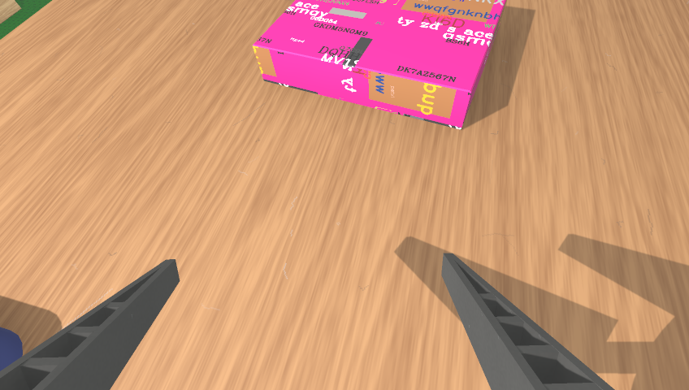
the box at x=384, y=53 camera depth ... 23.5 cm.
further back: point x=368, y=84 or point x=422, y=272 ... Point x=368, y=84.
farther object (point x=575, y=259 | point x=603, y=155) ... Point x=603, y=155.
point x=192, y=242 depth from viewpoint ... 20.3 cm.
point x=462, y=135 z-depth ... 23.2 cm.
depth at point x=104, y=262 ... 20.0 cm.
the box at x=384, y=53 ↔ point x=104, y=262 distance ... 21.4 cm.
